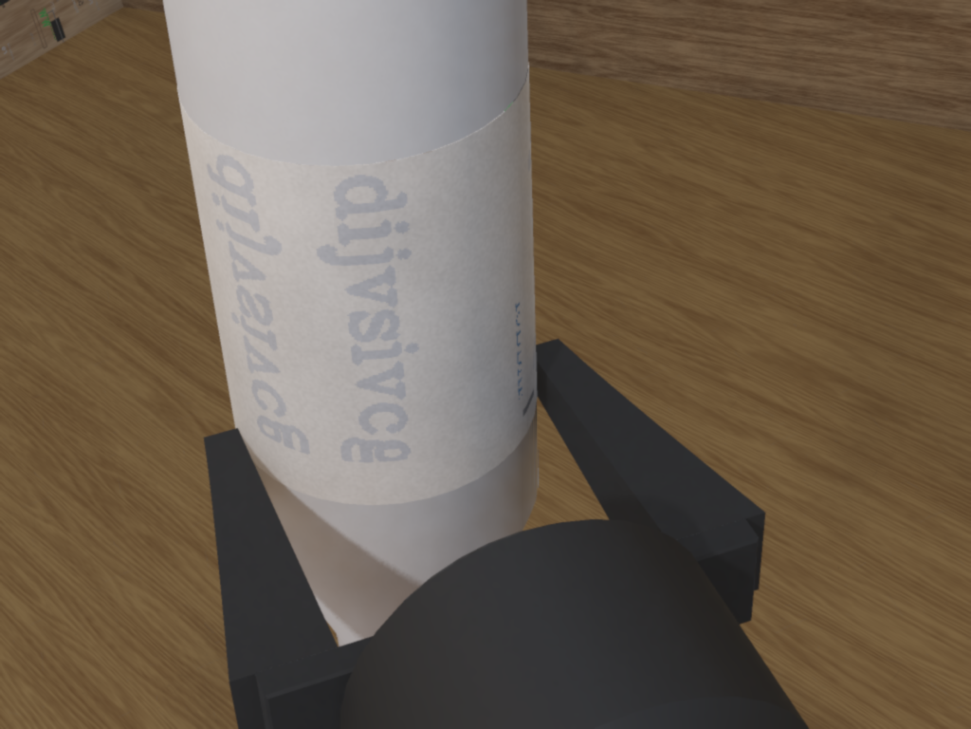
Camera distance of pixel (932,54), in cm? Roughly is fine. Leave out the unit.
248
Tell which is farther away: pixel (356,447) or pixel (36,416).
pixel (36,416)
Determine whether pixel (446,438) or pixel (535,174) is closer to the camera.
pixel (446,438)
